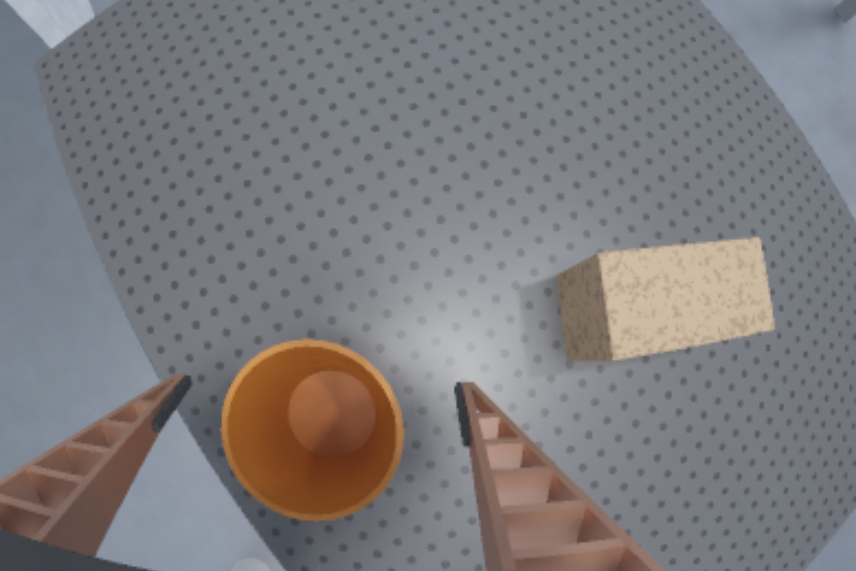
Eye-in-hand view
(1) What is the lateral distance, with direction, from the gripper tips to the surface at column 82, row 130?
[a] left: 8.4 inches
[b] right: 8.4 inches
Solution: a
(2) How far left or right of the fingertips is the cup?
[a] right: 1.0 inches
[b] left: 1.0 inches
Solution: b
(3) How far must the end effector travel sideways and vertically to aim directly at the box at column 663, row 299?
[a] left: 6.3 inches and up: 0.0 inches
[b] right: 6.3 inches and up: 0.0 inches
Solution: b
(4) up or down, tool frame, gripper line to the cup, how far
[a] down: 3.4 inches
[b] up: 3.4 inches
Solution: a
(5) In the robot's wrist image, does the tool tip move up or down to aim at the surface at column 391, row 523?
[a] down
[b] up
Solution: a
(6) Let me know the depth of the box.
[a] 40.2 inches
[b] 24.8 inches
[c] 15.4 inches
[d] 9.5 inches
Solution: d
